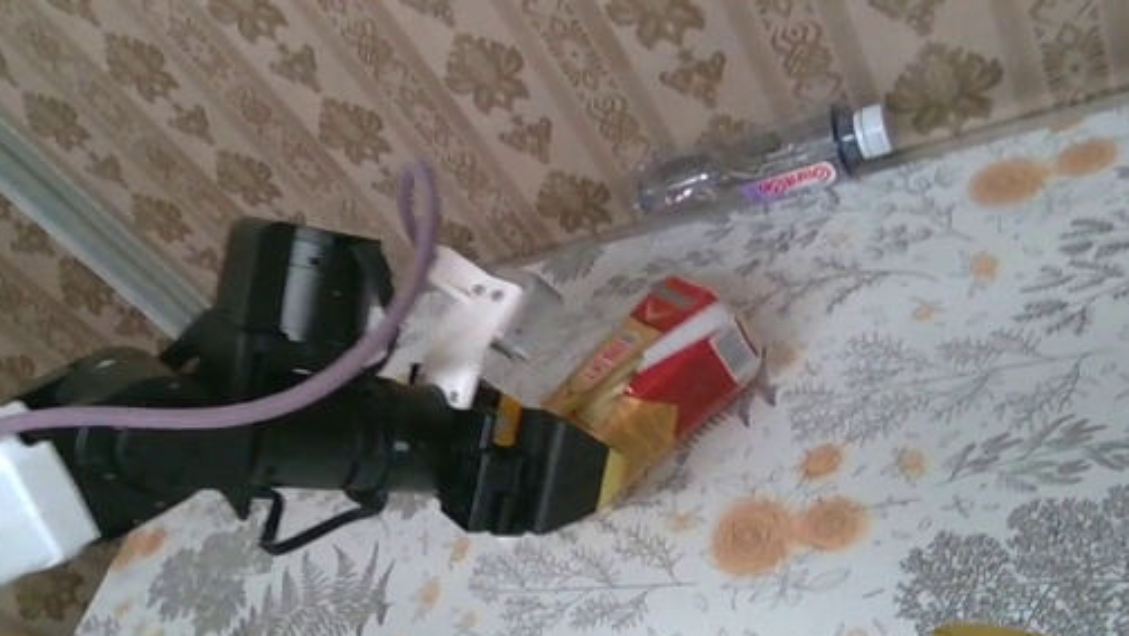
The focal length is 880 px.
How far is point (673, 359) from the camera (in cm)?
48.6
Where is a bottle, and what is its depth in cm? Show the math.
Pixel: (809, 151)
Edges: (639, 201), (889, 129)
Apparent size = √((889 − 639)² + (201 − 129)²) = 260 px
Real size ≈ 17.7 cm
Depth = focal length × real size ÷ apparent size = 880 × 17.7 ÷ 260 = 59.9 cm
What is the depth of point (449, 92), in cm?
68.2
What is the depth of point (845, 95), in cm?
59.0
